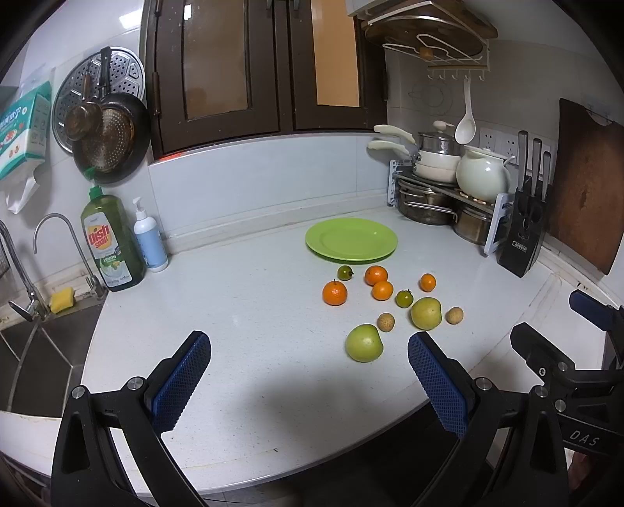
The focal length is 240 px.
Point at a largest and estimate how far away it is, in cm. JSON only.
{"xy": [335, 293], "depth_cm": 38.5}
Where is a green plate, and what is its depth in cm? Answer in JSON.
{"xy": [351, 239], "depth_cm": 58.9}
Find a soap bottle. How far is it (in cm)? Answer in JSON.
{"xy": [113, 243], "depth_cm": 39.8}
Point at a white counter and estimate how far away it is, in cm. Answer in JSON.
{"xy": [242, 312], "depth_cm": 39.4}
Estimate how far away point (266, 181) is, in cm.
62.0
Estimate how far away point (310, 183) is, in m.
0.675
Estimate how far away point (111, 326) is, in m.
0.348
